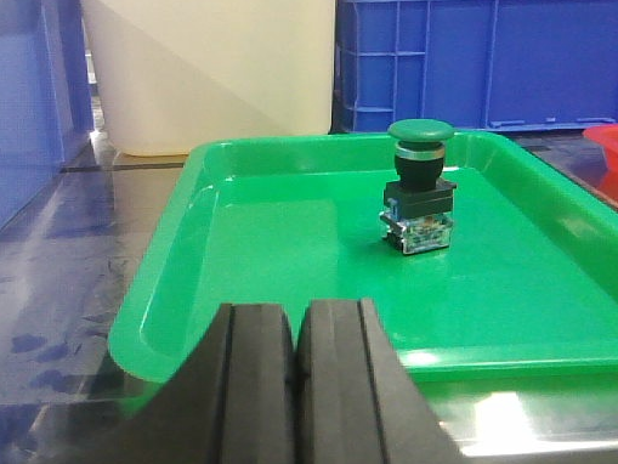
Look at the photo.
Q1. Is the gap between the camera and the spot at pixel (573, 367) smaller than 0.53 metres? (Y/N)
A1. Y

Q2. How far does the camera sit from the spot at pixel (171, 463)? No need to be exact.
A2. 0.06 metres

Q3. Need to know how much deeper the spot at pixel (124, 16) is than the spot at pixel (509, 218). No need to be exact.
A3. 0.09 metres

